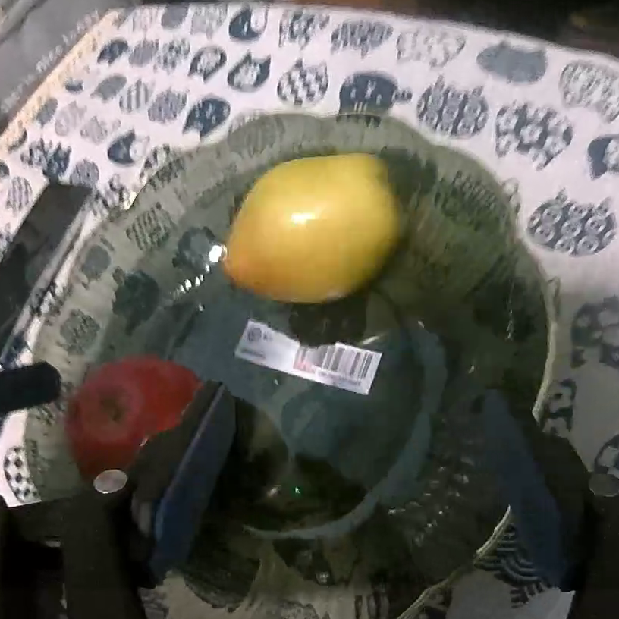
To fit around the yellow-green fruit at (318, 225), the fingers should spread 7.8 centimeters.
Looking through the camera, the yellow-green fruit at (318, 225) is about 19.5 centimeters away.
